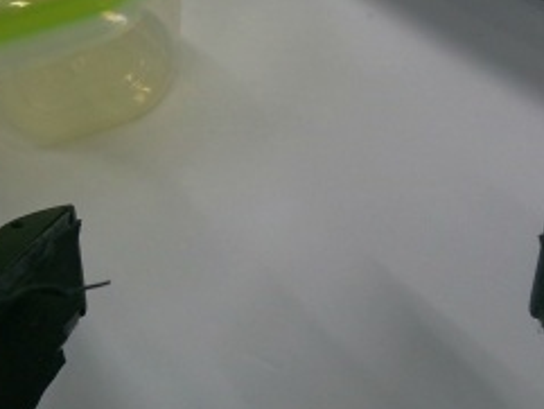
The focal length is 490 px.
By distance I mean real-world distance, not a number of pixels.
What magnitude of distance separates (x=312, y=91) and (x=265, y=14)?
0.142 ft

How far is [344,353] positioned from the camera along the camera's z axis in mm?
128

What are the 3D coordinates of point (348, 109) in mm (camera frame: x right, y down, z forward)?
(26, -32, 166)

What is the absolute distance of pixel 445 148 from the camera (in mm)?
156

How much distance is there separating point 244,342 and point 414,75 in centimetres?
10.7

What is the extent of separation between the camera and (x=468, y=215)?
145 mm

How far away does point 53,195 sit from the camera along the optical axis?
0.156m

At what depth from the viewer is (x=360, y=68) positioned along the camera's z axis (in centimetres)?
17.4

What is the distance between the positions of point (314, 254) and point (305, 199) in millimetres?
18

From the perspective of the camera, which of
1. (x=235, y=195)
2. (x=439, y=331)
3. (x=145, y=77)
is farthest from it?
(x=145, y=77)

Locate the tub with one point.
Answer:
(14, 28)

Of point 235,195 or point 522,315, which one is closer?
point 522,315

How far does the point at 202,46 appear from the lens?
184 millimetres

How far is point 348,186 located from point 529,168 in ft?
0.183

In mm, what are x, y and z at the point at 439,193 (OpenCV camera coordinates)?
(50, -3, 149)

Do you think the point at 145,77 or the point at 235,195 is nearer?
the point at 235,195

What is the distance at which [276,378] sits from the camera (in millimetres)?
126

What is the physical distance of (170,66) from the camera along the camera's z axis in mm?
180
